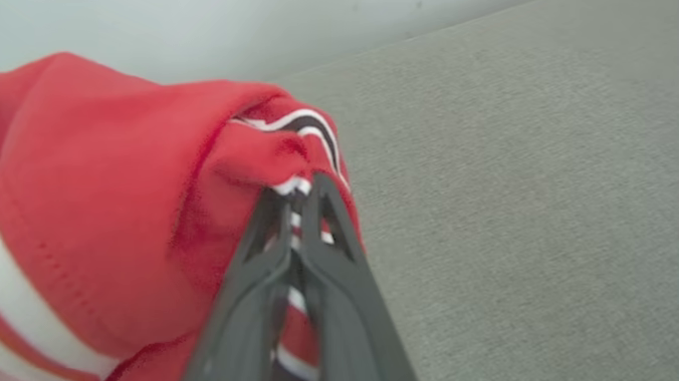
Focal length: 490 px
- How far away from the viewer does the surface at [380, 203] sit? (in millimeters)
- 331 millimeters
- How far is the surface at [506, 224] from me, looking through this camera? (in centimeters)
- 32.8 centimeters
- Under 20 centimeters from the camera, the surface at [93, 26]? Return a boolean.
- false
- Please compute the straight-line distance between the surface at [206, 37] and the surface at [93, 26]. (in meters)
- 0.112 meters
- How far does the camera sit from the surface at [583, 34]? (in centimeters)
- 44.4 centimeters
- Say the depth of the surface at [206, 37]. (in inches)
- 19.2 inches
